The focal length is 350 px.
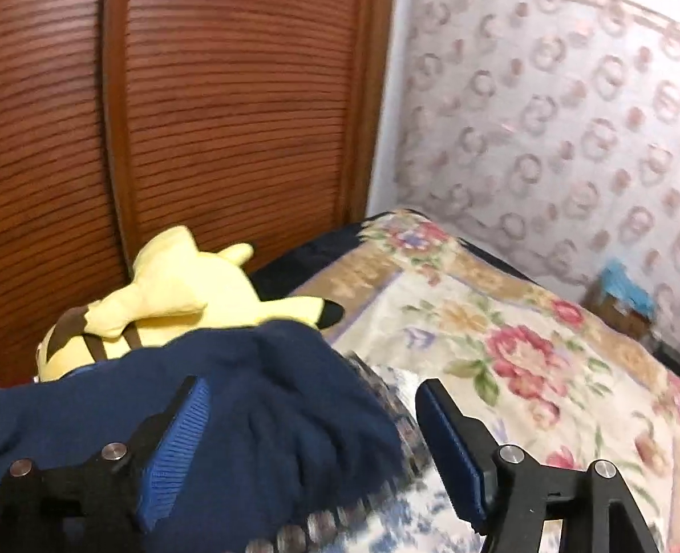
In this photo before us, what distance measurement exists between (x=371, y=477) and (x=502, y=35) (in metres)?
1.991

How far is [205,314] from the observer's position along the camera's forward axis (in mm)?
503

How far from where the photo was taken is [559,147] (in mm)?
1423

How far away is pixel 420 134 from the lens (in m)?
1.933

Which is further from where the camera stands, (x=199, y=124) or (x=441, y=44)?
(x=441, y=44)

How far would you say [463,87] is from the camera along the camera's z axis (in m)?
1.635

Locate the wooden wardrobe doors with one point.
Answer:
(122,140)

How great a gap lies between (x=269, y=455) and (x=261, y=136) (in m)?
0.826

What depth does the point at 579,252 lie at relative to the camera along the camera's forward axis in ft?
4.983

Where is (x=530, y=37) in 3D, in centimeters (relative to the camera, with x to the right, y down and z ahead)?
(98.2, -119.9, 126.9)

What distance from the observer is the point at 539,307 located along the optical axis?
100.7cm

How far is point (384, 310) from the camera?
0.888 meters

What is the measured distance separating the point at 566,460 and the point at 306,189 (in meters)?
1.004

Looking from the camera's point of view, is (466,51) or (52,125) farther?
(466,51)

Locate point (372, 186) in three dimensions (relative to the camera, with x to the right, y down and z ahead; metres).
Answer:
(0.219, -0.601, 2.290)

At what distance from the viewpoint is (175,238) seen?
525 mm

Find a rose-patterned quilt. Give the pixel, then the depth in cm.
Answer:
(522,345), 86.4 cm

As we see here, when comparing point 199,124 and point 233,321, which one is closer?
point 233,321

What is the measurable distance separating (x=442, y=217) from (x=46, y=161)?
6.411 feet
